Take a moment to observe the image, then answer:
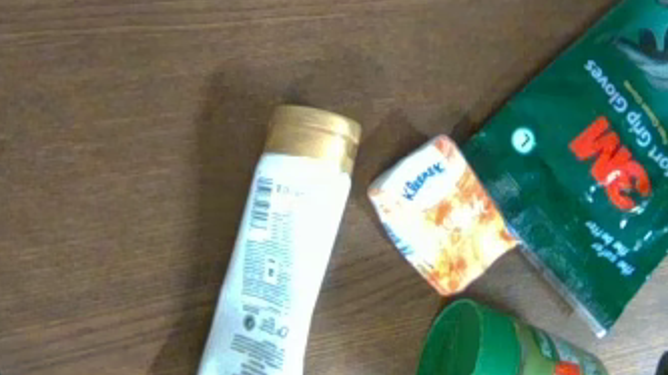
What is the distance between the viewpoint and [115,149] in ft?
1.119

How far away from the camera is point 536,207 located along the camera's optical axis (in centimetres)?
38.7

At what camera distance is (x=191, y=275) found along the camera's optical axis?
0.347 metres

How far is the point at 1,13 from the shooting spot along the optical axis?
0.331 meters

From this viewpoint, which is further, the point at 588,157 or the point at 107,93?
the point at 588,157

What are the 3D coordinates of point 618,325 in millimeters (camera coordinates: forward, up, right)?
(408, -86, 178)

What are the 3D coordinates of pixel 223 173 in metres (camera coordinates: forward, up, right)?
(0.354, 0.008, -0.060)

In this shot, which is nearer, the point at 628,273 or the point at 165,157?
the point at 165,157

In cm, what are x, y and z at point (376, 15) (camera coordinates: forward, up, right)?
(38.1, 10.2, 2.5)

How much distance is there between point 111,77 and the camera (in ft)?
1.124

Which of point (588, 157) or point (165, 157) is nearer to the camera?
point (165, 157)

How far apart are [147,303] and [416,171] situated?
159 mm

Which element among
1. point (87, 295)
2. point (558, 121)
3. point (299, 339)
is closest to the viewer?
point (299, 339)

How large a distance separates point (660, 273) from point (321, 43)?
0.857ft

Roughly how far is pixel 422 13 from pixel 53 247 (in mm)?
245

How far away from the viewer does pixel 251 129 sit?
359mm

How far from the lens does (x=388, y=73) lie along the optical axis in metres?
0.381

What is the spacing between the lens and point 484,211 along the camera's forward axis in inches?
13.99

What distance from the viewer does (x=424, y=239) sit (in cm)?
35.7

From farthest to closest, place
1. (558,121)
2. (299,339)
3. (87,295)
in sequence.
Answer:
(558,121) > (87,295) > (299,339)

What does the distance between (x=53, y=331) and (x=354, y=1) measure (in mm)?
243

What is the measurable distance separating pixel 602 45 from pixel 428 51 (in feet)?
0.368

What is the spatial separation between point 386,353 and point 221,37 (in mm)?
200
